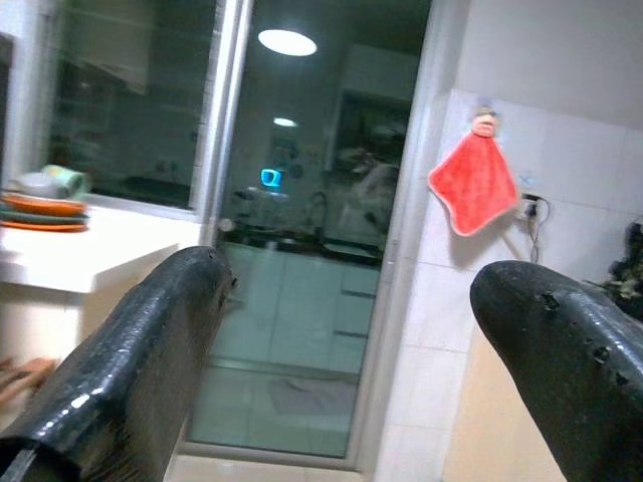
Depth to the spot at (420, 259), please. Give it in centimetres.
103.6
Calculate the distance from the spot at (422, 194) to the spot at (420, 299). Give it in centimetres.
27.7
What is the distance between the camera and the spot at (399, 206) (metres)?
1.120
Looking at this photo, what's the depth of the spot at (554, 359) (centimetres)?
7.3
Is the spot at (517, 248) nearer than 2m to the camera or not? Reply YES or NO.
YES
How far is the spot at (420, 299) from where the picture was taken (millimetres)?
1057
